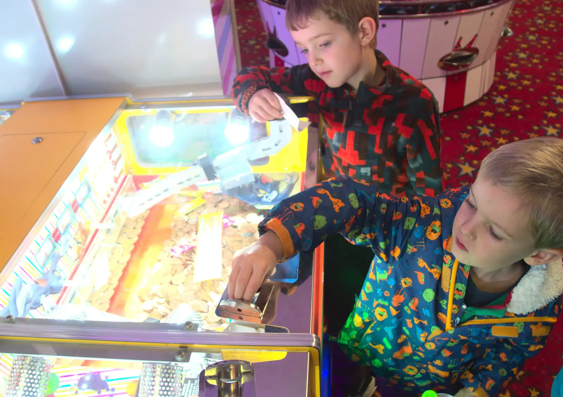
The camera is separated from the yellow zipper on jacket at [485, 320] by 43.5 inches.
